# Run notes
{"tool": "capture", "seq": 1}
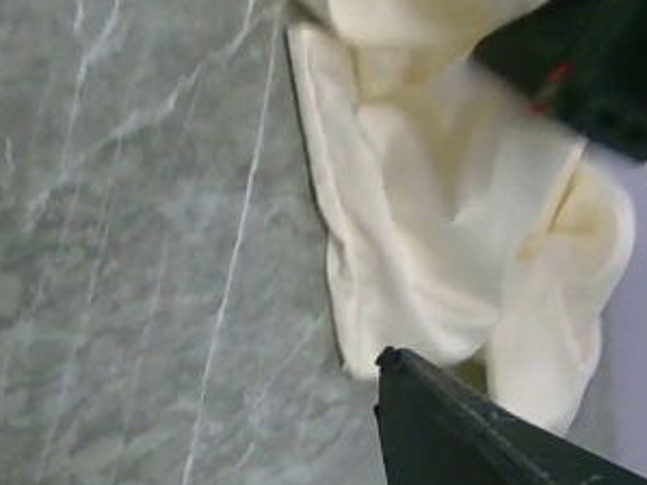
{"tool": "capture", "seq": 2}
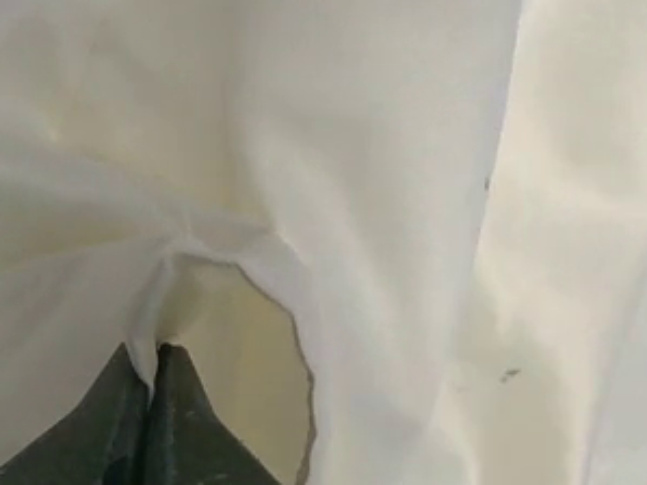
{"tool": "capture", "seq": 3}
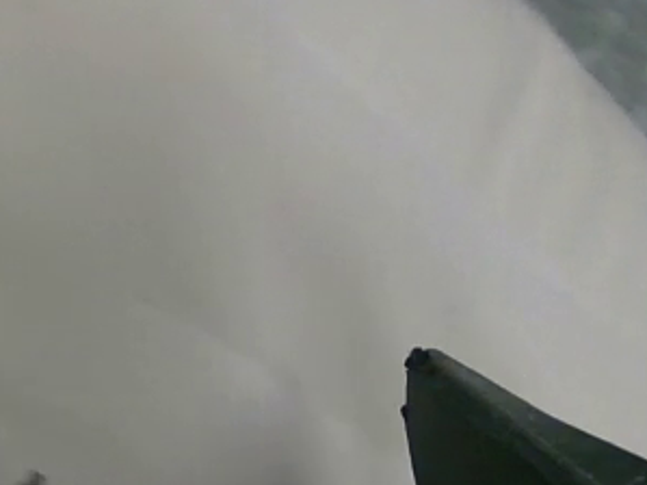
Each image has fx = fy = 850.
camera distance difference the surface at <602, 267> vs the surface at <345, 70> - 52 mm
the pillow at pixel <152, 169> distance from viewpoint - 166 mm
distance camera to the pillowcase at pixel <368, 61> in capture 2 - 194 mm
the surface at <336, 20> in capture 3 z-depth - 199 mm
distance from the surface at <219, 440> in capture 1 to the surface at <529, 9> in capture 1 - 244 mm
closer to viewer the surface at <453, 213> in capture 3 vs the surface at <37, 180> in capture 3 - the surface at <37, 180> in capture 3
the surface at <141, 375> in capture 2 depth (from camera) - 124 mm
